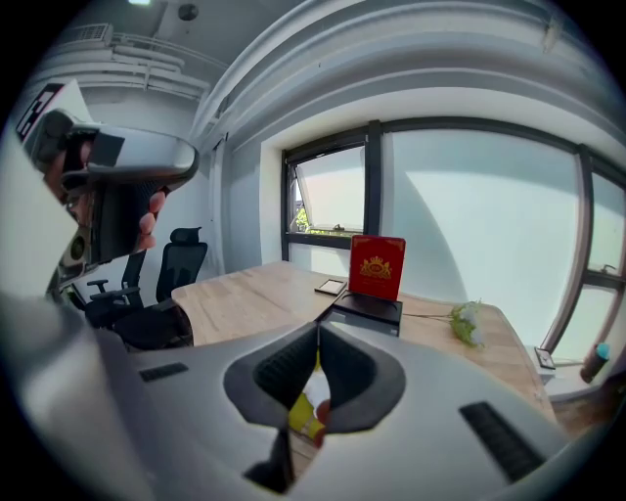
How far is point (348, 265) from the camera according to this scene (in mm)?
1203

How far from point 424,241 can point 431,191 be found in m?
0.328

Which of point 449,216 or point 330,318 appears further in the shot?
point 449,216

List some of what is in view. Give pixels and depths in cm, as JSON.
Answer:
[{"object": "open black box", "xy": [366, 308], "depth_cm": 39.2}]

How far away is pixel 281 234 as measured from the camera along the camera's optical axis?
1471 mm

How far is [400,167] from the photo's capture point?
2.808 ft

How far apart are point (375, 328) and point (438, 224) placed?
2.791 feet

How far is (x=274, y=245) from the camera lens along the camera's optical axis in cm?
142.1

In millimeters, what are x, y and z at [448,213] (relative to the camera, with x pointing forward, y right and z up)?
(728, 823, 212)

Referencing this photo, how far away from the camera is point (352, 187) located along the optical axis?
120.9 cm

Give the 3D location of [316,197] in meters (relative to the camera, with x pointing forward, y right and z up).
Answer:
(1.463, -0.002, 0.518)

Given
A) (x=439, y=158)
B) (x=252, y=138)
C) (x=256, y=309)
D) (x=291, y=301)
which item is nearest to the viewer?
(x=256, y=309)

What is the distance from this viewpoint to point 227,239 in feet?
5.578

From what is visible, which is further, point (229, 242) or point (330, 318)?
point (229, 242)

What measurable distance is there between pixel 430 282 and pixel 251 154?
188.5 cm

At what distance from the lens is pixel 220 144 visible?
130.5cm

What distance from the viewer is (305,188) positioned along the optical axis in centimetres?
151.3

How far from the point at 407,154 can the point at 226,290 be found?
135.7cm
